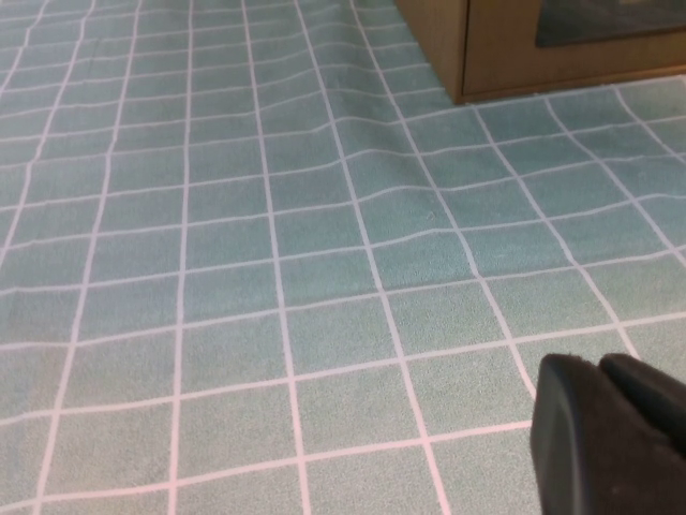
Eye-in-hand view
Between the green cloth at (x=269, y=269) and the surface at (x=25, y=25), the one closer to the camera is the green cloth at (x=269, y=269).
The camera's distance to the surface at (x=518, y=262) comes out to thirty-one centimetres.
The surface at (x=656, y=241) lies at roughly thirty-two centimetres from the camera.
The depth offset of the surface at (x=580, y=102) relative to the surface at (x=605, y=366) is thirty-one centimetres.
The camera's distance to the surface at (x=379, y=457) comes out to twenty-four centimetres.
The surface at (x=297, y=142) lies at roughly forty-one centimetres from the camera.
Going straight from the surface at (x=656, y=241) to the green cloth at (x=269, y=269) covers nineteen centimetres.
